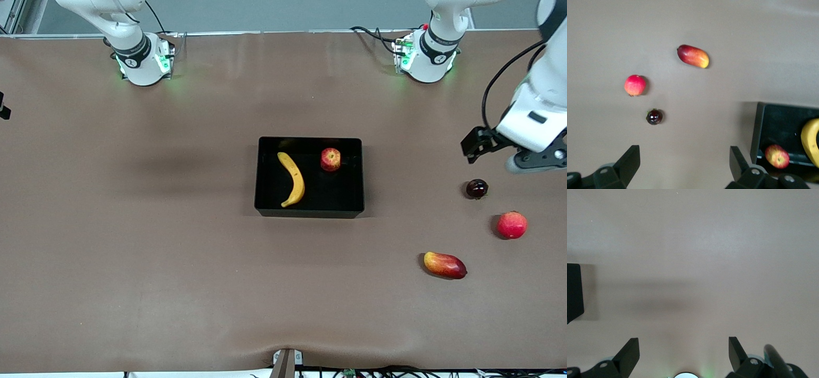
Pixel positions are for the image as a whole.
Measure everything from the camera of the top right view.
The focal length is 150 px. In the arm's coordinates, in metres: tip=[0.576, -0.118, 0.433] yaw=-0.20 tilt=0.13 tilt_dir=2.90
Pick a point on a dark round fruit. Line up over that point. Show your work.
Dark round fruit: pixel (654, 117)
Where the gripper would land: (706, 102)
Gap right in the picture ≈ -0.196 m
Gap up in the picture ≈ -0.050 m
Picture right, in the arm's axes = (cos(yaw), sin(yaw)) = (cos(-0.20), sin(-0.20)) = (0.980, -0.199)
Picture up, in the arm's axes = (-sin(yaw), cos(yaw)) = (0.199, 0.980)
Move = gap right * picture right + gap up * picture up = -0.196 * (0.980, -0.199) + (-0.050) * (0.199, 0.980) = (-0.202, -0.010) m
Goal = tip + move = (0.576, -0.118) + (-0.202, -0.010) = (0.374, -0.128) m
Length of the move = sqrt((-0.202)^2 + (-0.010)^2) = 0.202 m
Lined up before moving (within 0.02 m)? 0.202 >= 0.02, so no
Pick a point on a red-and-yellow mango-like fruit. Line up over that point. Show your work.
Red-and-yellow mango-like fruit: pixel (693, 56)
Where the gripper would land: (706, 102)
Gap right in the picture ≈ -0.041 m
Gap up in the picture ≈ 0.169 m
Picture right, in the arm's axes = (cos(yaw), sin(yaw)) = (cos(-0.20), sin(-0.20)) = (0.980, -0.199)
Picture up, in the arm's axes = (-sin(yaw), cos(yaw)) = (0.199, 0.980)
Move = gap right * picture right + gap up * picture up = -0.041 * (0.980, -0.199) + 0.169 * (0.199, 0.980) = (-0.007, 0.174) m
Goal = tip + move = (0.576, -0.118) + (-0.007, 0.174) = (0.569, 0.056) m
Length of the move = sqrt((-0.007)^2 + 0.174^2) = 0.174 m
Lined up before moving (within 0.02 m)? 0.174 >= 0.02, so no
